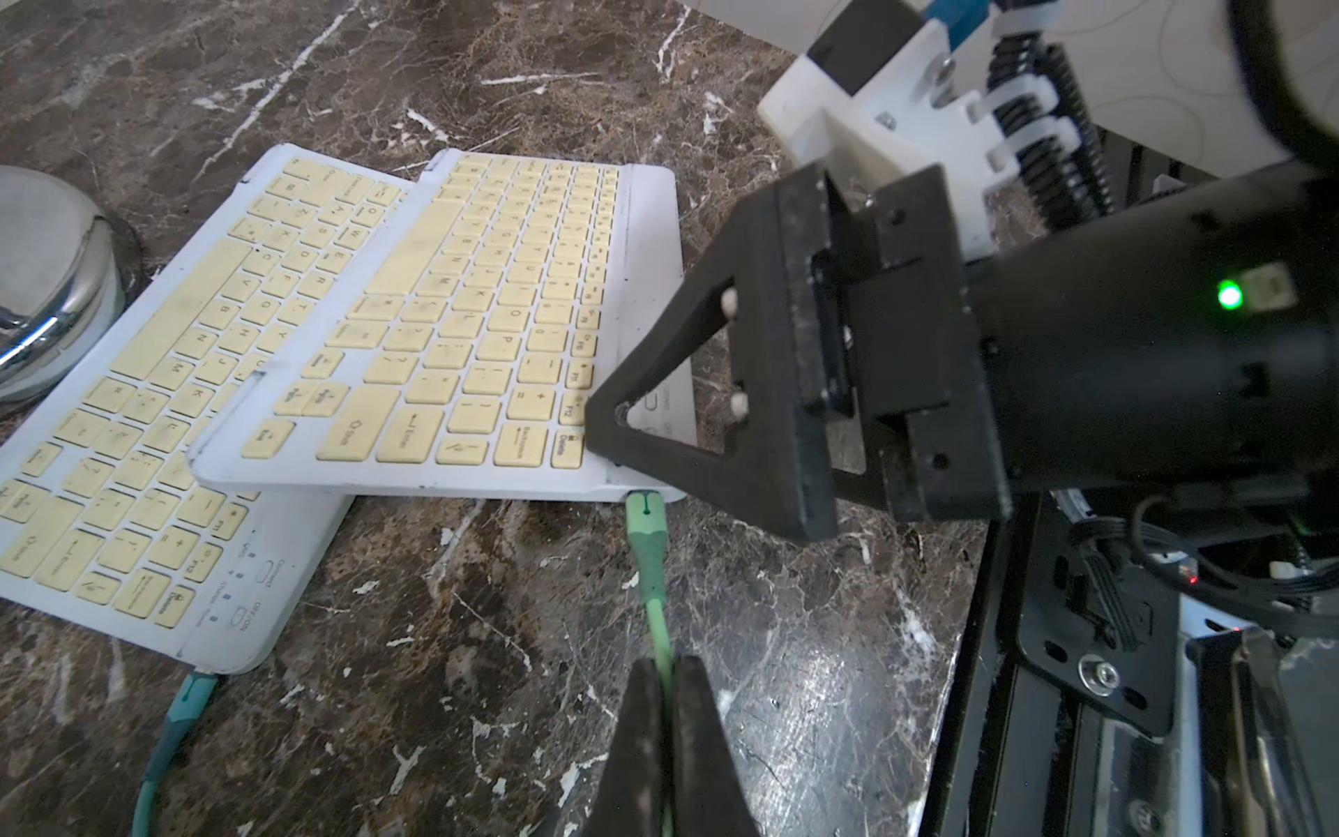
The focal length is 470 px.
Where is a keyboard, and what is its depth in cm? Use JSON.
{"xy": [174, 565], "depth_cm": 19.2}
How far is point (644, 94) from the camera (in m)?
0.347
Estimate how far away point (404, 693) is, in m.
0.186
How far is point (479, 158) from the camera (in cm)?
29.7
